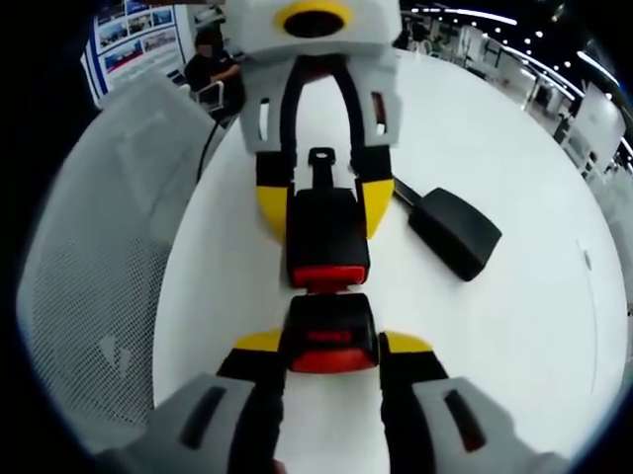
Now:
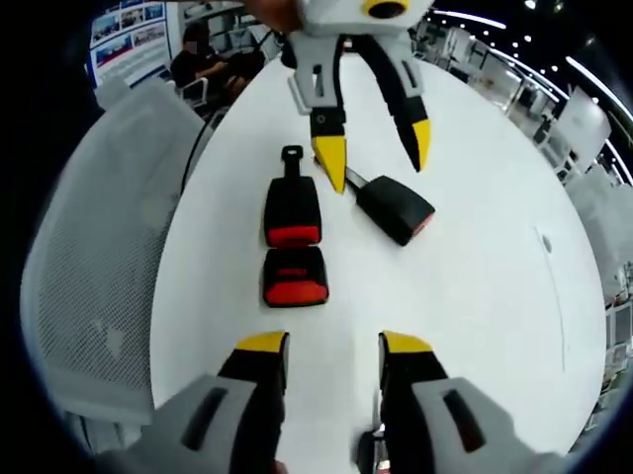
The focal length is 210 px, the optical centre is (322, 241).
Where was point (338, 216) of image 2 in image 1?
[388, 241]
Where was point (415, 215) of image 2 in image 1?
[481, 242]
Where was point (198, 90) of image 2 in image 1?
[214, 94]
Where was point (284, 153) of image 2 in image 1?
[311, 156]
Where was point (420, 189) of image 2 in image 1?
[474, 203]
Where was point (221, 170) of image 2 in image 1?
[234, 177]
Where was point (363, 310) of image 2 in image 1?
hidden
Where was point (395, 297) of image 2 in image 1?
[454, 345]
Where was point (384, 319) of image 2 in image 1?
hidden
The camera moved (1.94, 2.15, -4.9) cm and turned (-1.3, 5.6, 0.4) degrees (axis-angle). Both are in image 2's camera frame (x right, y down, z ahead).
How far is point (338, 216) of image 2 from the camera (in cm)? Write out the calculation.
Same point in image 1: (388, 241)
Lens distortion: small
Without the rotation = (388, 241) rotated by (1.3, -5.6, -0.4) degrees = (366, 236)
Shift in x = 366 - 338 = 28 px
Pixels from centre = 366 - 322 = 44 px
Depth = (focal length * move right - pixels from centre * move ahead) / shift = (210 * 1.94 - 44 * (-4.9)) / 28 = (407.4 - (-215.6)) / 28 = 623 / 28 = 22.2 cm
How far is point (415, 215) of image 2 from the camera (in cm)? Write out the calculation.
Same point in image 1: (481, 242)
Lens distortion: too large to triangulate
Depth: about 18.3 cm
